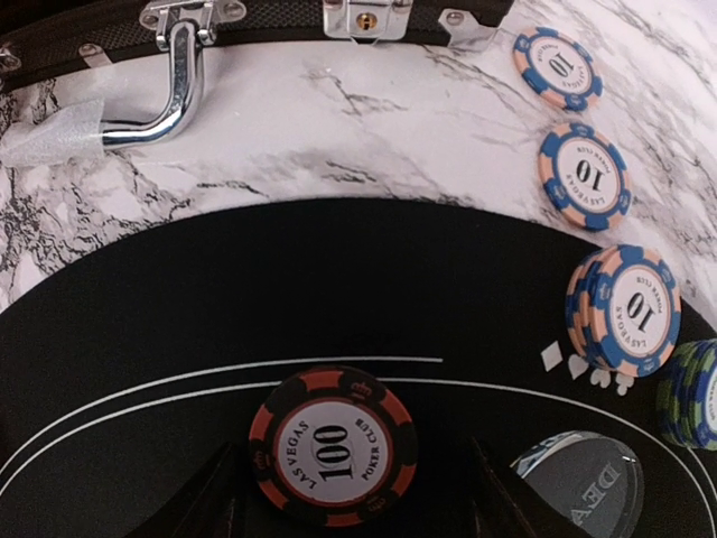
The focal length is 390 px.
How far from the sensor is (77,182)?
0.365ft

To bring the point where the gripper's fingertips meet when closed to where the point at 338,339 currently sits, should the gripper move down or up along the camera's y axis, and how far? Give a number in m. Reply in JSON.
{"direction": "up", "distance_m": 0.032}

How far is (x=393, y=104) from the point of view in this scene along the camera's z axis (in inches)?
4.64

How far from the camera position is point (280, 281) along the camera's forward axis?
0.347ft

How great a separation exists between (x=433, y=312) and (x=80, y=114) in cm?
12.9

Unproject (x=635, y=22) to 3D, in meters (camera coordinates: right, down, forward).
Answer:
(0.148, -0.126, 0.133)

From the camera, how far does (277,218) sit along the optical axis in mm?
108

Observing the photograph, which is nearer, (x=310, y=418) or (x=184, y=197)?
(x=310, y=418)

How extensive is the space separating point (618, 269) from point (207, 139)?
0.133 metres

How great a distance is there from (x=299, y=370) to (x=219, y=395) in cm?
2.4

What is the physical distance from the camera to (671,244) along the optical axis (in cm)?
11.4

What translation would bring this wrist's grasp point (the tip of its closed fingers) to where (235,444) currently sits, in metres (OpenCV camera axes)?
(-0.033, -0.002, 0.004)

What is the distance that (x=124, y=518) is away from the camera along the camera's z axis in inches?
3.62

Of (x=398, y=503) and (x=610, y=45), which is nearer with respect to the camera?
(x=398, y=503)

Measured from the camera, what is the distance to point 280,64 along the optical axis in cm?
11.9

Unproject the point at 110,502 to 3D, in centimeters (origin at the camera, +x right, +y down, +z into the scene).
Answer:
(-7.7, 7.6, 9.3)

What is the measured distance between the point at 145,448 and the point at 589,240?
157 millimetres

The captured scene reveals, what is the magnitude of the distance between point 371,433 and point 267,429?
0.024 m

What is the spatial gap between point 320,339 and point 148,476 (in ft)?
0.229

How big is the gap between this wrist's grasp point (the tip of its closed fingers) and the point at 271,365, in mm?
34

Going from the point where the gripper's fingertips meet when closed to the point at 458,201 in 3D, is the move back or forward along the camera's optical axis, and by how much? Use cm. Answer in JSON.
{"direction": "forward", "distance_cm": 2.0}

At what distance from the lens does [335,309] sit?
4.13 inches

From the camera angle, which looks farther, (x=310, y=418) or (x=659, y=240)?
(x=659, y=240)

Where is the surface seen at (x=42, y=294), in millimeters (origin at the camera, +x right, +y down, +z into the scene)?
(-104, 9, 103)

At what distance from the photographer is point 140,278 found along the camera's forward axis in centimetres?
10.5
